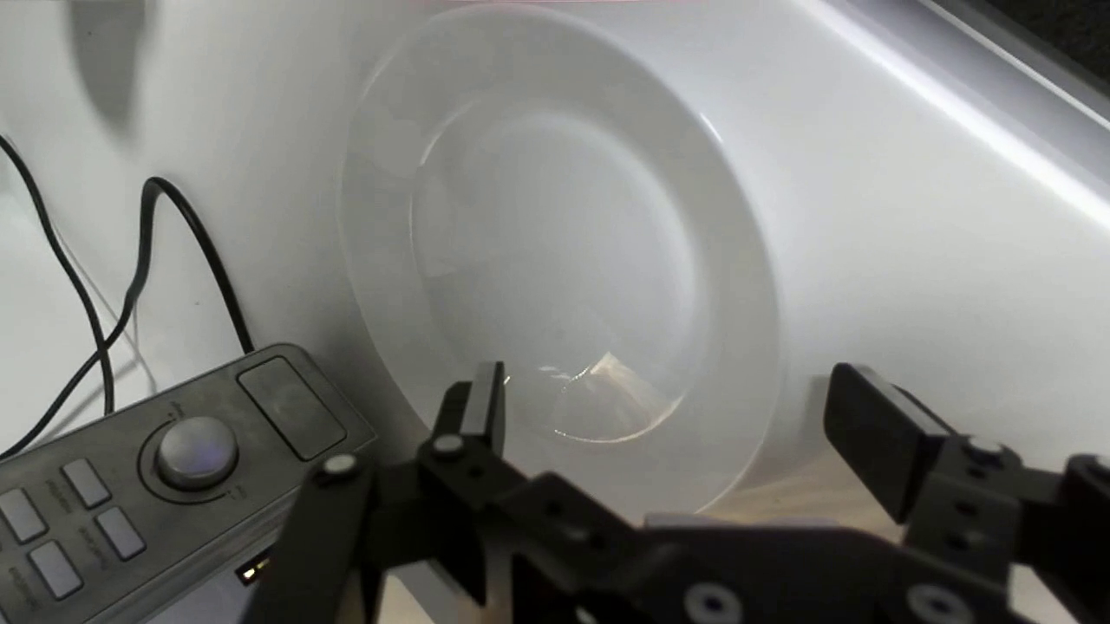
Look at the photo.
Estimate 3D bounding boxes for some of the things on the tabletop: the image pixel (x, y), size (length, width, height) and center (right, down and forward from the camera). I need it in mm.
1. white plate: [519, 190], [180, 170, 16], [-10, -14, 218] mm

